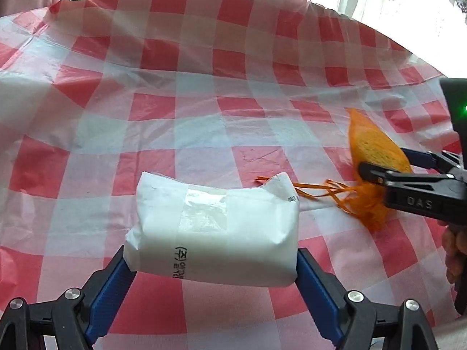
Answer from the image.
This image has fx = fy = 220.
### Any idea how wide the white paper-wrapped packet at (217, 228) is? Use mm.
About 46mm.

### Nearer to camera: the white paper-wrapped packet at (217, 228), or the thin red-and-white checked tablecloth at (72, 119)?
That's the white paper-wrapped packet.

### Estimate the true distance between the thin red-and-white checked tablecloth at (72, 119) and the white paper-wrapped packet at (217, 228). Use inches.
Looks like 8.1in.

